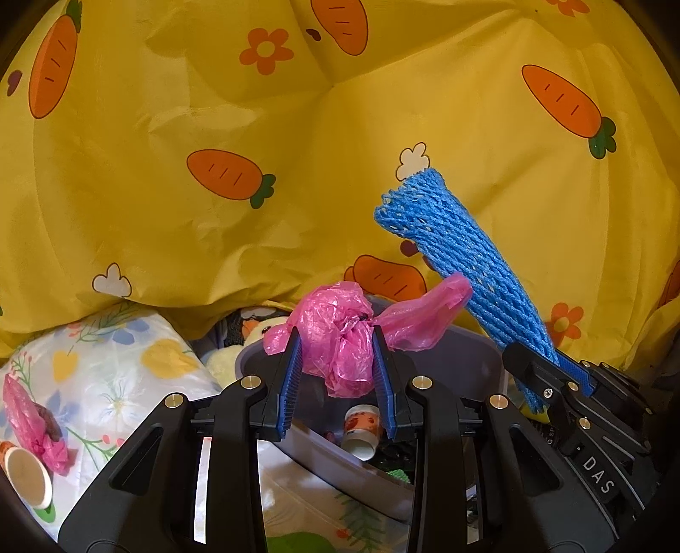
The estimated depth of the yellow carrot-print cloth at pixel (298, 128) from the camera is 41 cm.
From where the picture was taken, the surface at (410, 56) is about 29 cm away.
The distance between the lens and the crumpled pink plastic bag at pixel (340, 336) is 11 cm.
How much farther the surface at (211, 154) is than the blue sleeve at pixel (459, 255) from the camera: 20 cm.
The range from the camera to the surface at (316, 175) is 46 cm.
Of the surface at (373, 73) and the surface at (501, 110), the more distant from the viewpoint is the surface at (373, 73).
